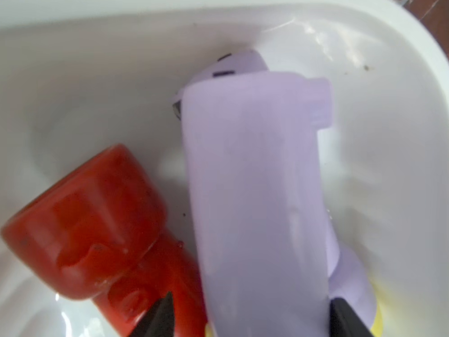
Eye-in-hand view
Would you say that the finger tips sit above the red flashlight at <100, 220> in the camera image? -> No.
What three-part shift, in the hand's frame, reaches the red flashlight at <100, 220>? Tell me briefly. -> 0.047 m to the left, 0.024 m up and 0.013 m forward.
